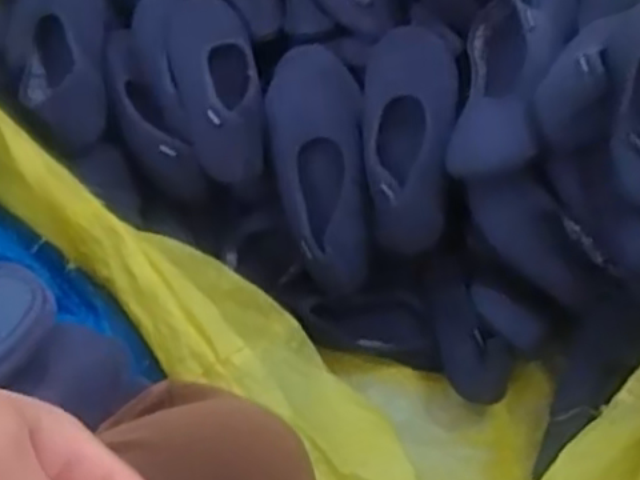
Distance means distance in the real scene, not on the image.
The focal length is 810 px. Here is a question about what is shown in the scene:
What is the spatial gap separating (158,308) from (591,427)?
0.418 meters

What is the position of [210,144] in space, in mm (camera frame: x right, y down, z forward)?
(-122, -106, 892)

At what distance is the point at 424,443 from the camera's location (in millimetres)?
890

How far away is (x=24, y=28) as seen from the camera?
100.9 cm

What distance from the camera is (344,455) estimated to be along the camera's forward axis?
0.708m

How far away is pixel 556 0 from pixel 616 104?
0.272 metres

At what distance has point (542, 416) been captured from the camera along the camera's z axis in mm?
896

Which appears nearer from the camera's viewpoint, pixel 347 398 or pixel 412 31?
pixel 347 398

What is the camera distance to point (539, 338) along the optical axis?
925 mm

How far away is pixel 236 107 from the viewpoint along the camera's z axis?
0.900m

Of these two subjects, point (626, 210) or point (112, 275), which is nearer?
point (112, 275)

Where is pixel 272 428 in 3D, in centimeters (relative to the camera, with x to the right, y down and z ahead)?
(-2.4, 9.7, 41.5)

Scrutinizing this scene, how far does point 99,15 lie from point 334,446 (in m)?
0.587

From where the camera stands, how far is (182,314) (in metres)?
0.749

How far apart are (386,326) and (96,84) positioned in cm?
44.9

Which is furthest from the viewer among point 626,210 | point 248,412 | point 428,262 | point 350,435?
point 428,262

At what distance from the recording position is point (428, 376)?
3.072 feet

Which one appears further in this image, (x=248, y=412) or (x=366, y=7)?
(x=366, y=7)

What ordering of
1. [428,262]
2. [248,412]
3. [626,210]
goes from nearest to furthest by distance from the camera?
[248,412] → [626,210] → [428,262]

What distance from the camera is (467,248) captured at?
926 millimetres

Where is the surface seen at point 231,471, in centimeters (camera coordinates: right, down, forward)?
(-4.2, 10.9, 38.1)

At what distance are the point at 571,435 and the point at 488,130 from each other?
0.339 metres

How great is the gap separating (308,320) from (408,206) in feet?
0.574
